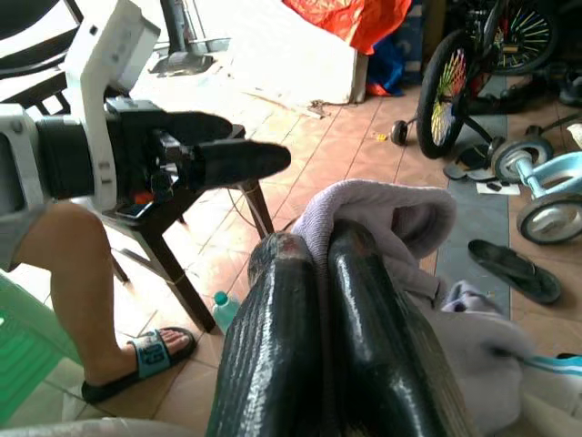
Of the two, the surface at (x=174, y=367) and the surface at (x=448, y=62), the farther is the surface at (x=448, y=62).
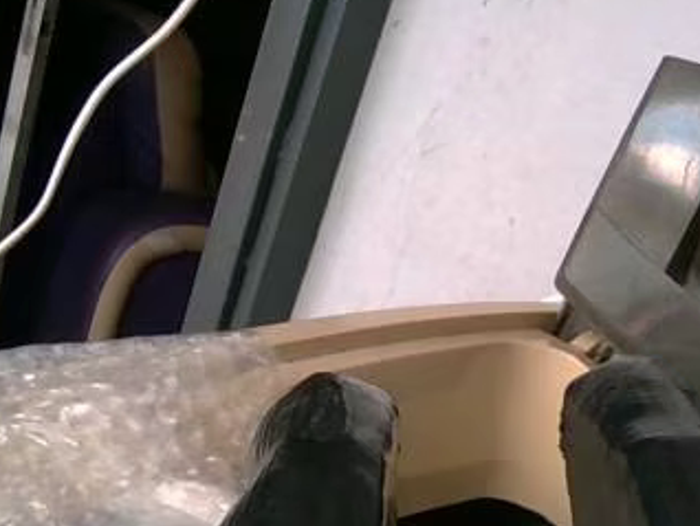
Of the two, the surface at (x=564, y=42) and the surface at (x=362, y=335), the farther is the surface at (x=564, y=42).
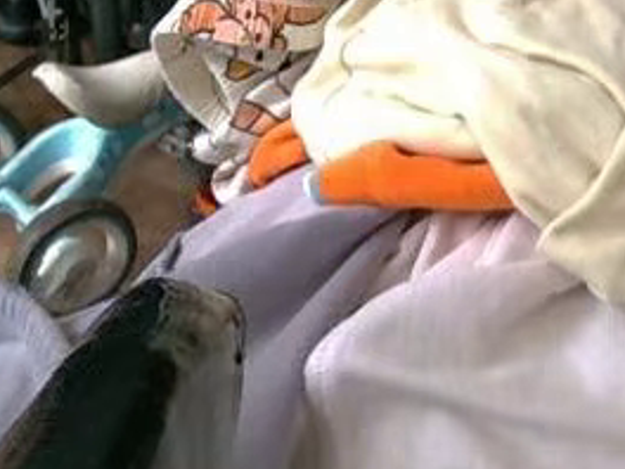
Of the two, the surface at (x=469, y=214) and the surface at (x=207, y=31), the farther is the surface at (x=207, y=31).
